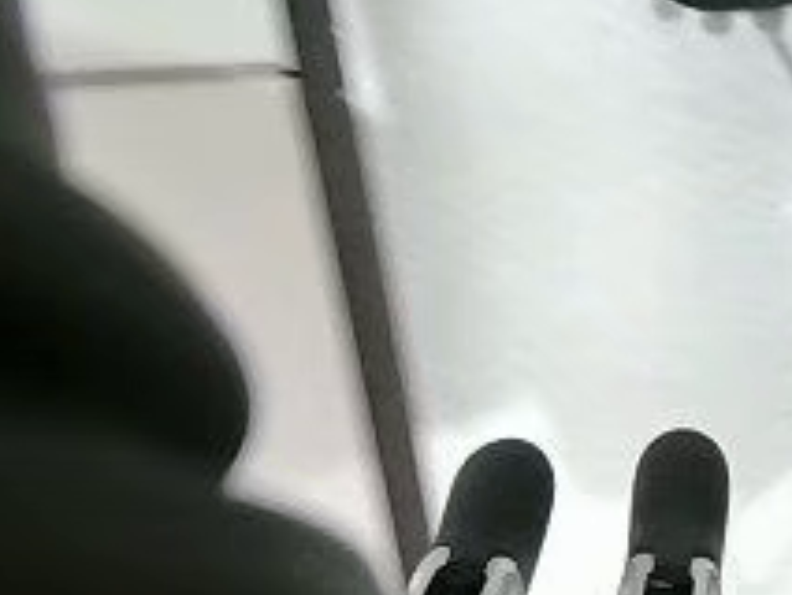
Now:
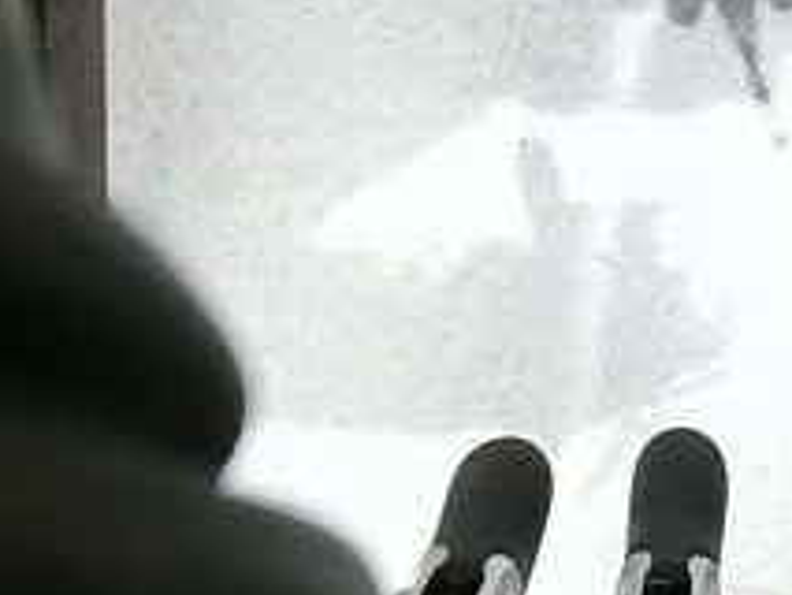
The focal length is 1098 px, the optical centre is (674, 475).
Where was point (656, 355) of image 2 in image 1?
out of view
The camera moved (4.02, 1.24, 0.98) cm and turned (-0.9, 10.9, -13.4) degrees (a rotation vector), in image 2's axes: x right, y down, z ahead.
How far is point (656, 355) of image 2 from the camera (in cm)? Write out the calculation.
Match in image 1: out of view, so can't triangulate
Depth by eye ≈ 55.1 cm
